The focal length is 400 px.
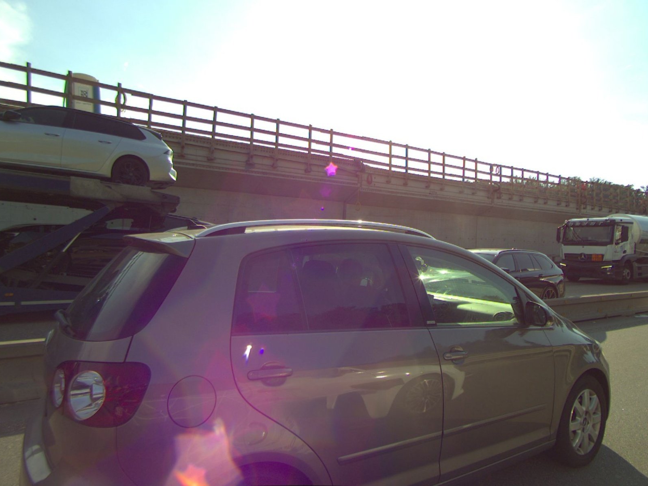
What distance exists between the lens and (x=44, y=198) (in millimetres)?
8537

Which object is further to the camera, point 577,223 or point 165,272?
point 577,223

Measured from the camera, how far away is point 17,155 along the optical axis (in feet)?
22.0

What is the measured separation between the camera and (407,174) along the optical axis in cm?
2074

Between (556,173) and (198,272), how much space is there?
31739 millimetres

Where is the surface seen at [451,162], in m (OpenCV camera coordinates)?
(7.06, -4.29, 22.65)

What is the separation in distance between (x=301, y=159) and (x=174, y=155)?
9.44 metres

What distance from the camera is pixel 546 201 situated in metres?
27.8

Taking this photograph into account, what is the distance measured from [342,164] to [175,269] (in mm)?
17294

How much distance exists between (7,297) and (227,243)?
6.86 m

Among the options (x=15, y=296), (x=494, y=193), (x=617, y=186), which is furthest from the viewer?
(x=617, y=186)

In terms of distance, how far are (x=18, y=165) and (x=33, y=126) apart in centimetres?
79

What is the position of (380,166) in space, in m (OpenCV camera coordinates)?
(2.77, -3.60, 19.79)

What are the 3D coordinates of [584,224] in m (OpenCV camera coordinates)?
(13.40, -0.88, 21.35)

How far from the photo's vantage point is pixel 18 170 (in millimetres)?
6405

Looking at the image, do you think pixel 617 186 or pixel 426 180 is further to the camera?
pixel 617 186

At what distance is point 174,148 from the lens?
8261 millimetres

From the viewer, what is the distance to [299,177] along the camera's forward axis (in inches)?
675

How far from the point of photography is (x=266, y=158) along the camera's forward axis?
16321 mm

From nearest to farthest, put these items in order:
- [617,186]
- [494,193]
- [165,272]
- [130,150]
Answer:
1. [165,272]
2. [130,150]
3. [494,193]
4. [617,186]

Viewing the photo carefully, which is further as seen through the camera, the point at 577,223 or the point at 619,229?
the point at 577,223

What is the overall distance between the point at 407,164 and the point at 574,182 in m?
16.5

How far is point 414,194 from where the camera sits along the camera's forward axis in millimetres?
21095
